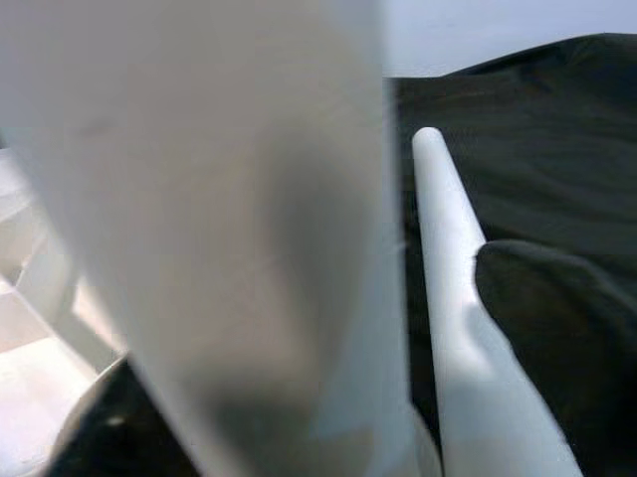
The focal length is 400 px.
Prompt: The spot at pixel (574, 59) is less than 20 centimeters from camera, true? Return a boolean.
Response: False

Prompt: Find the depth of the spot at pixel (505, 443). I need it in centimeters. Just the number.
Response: 8.8

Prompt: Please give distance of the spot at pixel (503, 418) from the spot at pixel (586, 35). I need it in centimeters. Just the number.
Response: 42.9

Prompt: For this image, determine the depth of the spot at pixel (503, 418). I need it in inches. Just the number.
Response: 3.6

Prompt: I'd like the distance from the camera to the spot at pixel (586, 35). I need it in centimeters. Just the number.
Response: 38.3

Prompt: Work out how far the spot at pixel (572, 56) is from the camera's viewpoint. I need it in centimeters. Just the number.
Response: 40.2

